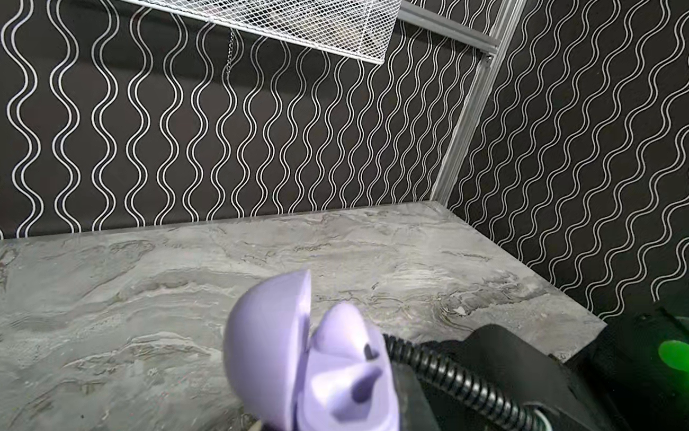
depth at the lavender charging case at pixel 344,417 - 7.4 cm.
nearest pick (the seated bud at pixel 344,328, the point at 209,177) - The seated bud at pixel 344,328.
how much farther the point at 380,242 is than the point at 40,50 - 29.2 cm.
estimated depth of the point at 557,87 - 75.7 cm.
